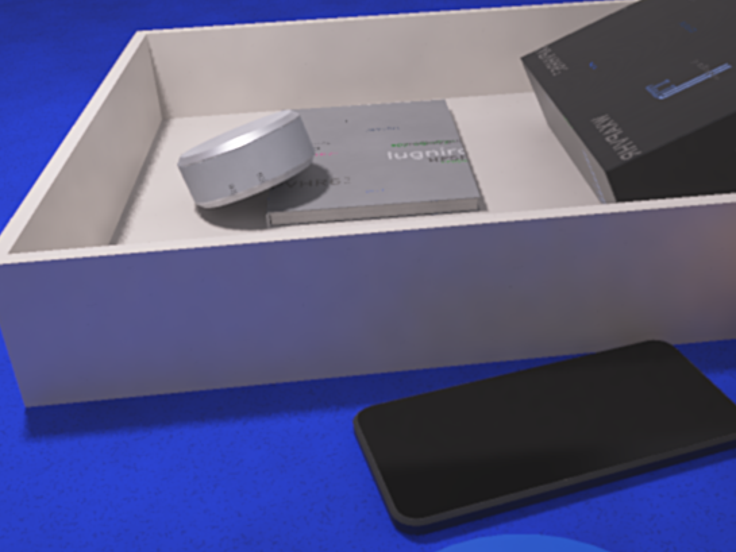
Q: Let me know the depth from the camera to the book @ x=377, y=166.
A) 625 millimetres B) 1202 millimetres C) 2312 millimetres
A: A) 625 millimetres
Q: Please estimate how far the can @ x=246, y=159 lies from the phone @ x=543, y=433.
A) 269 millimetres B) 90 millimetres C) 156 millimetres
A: A) 269 millimetres
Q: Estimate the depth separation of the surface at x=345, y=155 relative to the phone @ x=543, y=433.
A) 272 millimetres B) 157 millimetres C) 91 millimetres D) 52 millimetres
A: A) 272 millimetres
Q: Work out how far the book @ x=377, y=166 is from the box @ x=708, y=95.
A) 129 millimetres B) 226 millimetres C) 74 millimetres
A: B) 226 millimetres
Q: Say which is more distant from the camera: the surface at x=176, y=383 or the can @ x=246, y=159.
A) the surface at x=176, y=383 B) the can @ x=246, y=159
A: B) the can @ x=246, y=159
